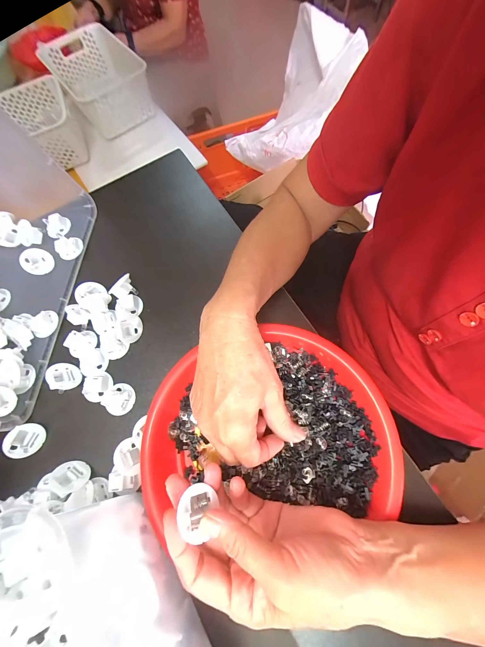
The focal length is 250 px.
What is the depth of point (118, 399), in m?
0.263
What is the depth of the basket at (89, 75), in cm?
76.8
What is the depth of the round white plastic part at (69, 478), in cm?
24.8
